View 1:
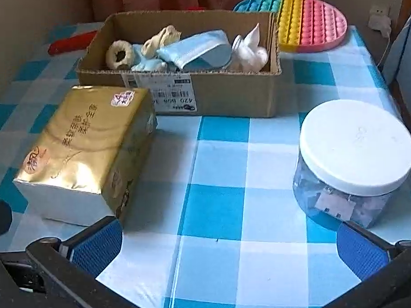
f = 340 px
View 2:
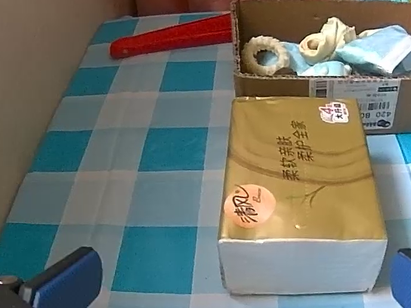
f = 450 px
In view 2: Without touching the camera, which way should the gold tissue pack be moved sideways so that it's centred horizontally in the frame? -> Left.
